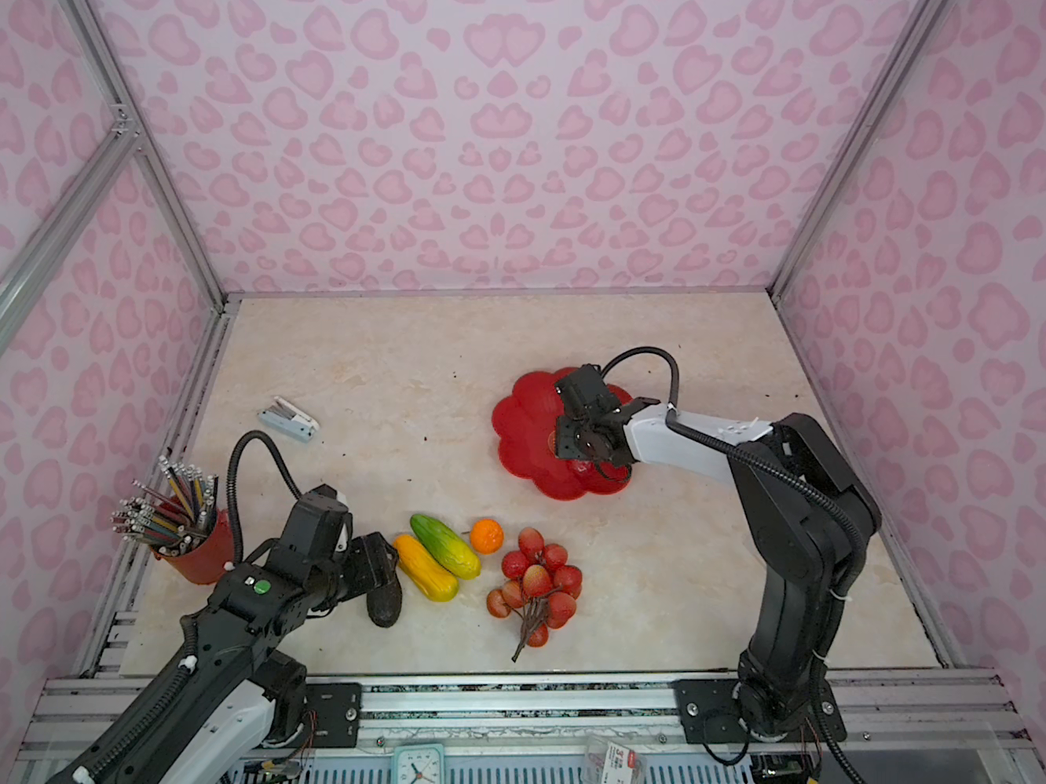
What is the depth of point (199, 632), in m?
0.54
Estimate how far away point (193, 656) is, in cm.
52.0
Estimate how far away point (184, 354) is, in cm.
116.3
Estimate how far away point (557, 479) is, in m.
0.96
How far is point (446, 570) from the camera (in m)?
0.85
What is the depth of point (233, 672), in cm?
53.2
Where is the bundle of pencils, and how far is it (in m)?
(172, 516), 0.808 m
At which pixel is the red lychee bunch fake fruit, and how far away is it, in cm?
(539, 587), 76.6 cm
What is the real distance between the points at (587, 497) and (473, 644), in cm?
26.3
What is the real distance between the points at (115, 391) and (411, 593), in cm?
57.1
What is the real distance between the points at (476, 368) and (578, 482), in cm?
28.9
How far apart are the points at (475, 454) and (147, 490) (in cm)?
49.0
